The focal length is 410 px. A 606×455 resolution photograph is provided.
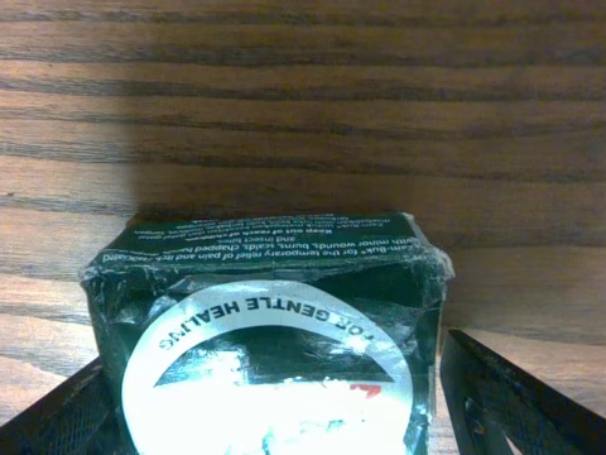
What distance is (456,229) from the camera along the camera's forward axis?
0.093 meters

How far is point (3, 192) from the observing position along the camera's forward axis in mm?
87

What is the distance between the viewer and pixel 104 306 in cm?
6.6

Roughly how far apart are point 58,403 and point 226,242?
0.129 feet

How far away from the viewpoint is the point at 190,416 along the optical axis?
0.071 metres

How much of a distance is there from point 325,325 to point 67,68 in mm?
71

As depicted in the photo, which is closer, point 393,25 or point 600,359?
point 393,25

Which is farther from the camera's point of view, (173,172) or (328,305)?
(173,172)

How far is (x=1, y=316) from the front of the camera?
9.7 cm

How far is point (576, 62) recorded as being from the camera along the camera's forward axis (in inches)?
3.26

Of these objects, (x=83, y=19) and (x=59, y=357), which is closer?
(x=83, y=19)

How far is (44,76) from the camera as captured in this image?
0.262 ft

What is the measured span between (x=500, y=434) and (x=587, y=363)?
0.138ft

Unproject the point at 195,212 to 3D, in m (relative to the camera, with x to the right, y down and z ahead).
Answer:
(-0.024, -0.003, 0.090)

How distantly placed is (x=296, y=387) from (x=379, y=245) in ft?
0.091

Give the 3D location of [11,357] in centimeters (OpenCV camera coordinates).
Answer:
(-7.5, 3.4, 10.1)

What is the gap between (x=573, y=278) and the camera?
99 millimetres

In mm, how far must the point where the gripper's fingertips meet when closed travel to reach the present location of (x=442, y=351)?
41

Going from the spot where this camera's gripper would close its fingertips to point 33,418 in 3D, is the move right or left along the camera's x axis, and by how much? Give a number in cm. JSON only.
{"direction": "left", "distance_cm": 3.7}

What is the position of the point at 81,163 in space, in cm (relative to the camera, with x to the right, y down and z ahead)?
(-4.8, -1.4, 8.6)

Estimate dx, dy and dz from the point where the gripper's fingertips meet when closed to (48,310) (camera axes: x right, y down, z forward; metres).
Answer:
(-0.057, -0.014, 0.002)

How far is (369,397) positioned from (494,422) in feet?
0.090

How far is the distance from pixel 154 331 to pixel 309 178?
0.044 meters

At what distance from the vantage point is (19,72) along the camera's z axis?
79mm
